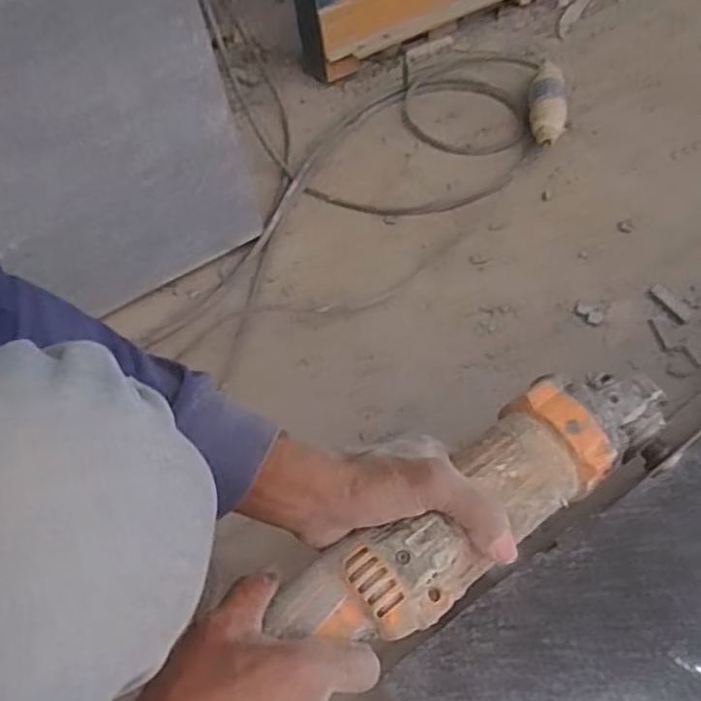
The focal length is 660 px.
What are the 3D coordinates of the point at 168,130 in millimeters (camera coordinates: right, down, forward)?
(-185, -225, 672)

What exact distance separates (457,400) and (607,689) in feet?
1.133

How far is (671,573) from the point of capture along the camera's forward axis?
421 mm

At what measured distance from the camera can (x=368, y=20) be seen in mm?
974

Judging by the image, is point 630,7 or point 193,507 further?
point 630,7

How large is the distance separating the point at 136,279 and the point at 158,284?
0.090 feet

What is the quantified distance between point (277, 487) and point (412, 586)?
0.294ft

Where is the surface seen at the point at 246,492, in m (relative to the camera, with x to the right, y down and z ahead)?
(-0.057, 0.078, 0.361)

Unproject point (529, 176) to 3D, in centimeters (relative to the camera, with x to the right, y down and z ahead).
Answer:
(23.5, -22.8, 86.6)

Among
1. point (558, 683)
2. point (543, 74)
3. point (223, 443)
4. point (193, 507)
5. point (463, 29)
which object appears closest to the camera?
point (193, 507)

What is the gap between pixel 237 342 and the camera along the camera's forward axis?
71.5 cm

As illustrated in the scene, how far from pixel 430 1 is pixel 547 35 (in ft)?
0.728

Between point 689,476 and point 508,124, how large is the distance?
2.031 ft

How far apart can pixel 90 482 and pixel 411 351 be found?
1.834ft

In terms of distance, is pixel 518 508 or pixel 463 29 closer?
pixel 518 508

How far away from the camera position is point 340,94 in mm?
995

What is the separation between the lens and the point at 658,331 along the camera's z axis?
72.7 cm

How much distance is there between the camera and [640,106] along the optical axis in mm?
955

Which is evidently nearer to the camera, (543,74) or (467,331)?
(467,331)

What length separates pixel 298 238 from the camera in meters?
0.813

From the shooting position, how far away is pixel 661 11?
3.547ft

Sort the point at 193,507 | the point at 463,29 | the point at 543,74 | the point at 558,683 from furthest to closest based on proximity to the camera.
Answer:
the point at 463,29 → the point at 543,74 → the point at 558,683 → the point at 193,507

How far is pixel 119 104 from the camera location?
24.67 inches
